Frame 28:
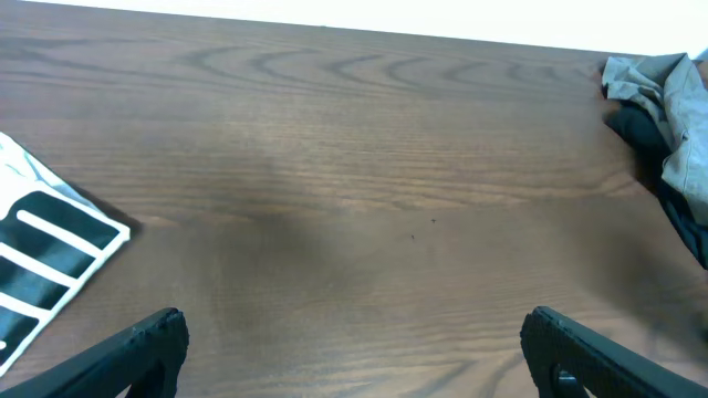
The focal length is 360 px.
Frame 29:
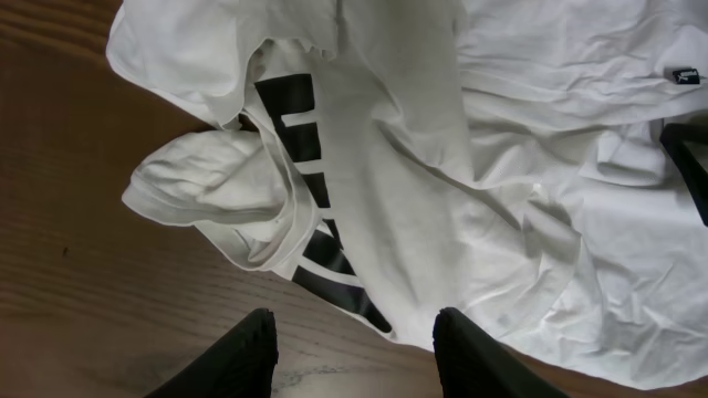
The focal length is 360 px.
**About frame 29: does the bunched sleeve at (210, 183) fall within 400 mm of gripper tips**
Yep.

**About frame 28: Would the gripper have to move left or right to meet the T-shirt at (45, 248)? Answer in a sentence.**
Relative to the end effector, the T-shirt at (45, 248) falls on the left.

